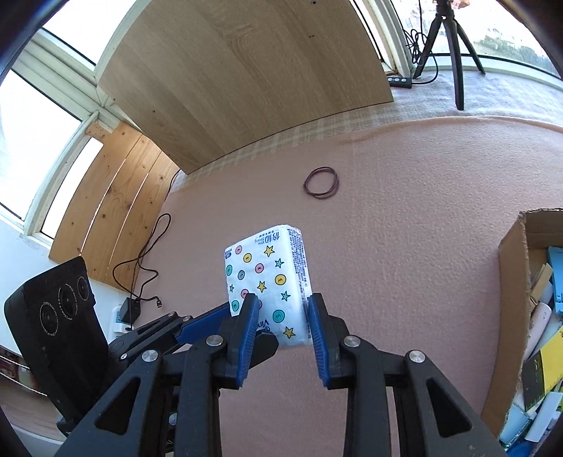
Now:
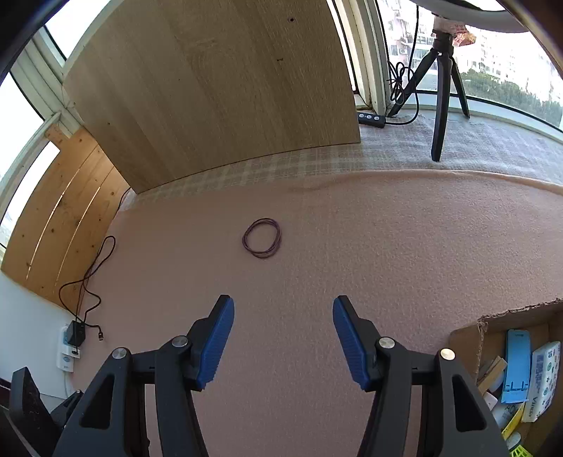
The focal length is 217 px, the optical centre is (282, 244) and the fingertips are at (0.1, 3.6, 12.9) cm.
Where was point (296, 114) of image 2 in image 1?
[334, 81]
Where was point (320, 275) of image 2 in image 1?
[378, 205]
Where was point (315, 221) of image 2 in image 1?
[366, 164]
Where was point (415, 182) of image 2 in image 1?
[445, 127]
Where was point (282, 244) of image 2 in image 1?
[341, 185]
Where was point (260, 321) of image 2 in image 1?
[328, 251]
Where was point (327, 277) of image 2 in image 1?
[384, 205]
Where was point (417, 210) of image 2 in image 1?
[451, 148]
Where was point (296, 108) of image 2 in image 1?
[333, 76]
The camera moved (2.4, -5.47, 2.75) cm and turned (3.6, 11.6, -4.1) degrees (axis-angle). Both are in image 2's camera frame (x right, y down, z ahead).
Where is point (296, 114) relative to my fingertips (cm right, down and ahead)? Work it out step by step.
Same point in image 1: (334, 81)
Lens distortion: too large to triangulate
Depth by eye ≈ 27.6 cm
Right of the camera ≈ 2.1 cm
Down from the camera ≈ -18.9 cm
From the fingertips = (right, down, depth) − fingertips = (2.1, -18.9, 27.6) − (0.1, 3.6, 12.9) = (2.0, -22.5, 14.7) cm
Between the fingers? no
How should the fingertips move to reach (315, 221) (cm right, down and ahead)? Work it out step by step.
Same point in image 1: (366, 164)
Lens distortion: too large to triangulate
Depth by eye ≈ 25.0 cm
Right of the camera = (x − centre x) × depth / focal length = (315 − 282) × 25.0 / 217 = 3.8 cm
Down from the camera = (y − centre y) × depth / focal length = (221 − 244) × 25.0 / 217 = -2.6 cm
From the fingertips = (right, down, depth) − fingertips = (3.8, -2.6, 25.0) − (0.1, 3.6, 12.9) = (3.7, -6.2, 12.1) cm
Between the fingers? no
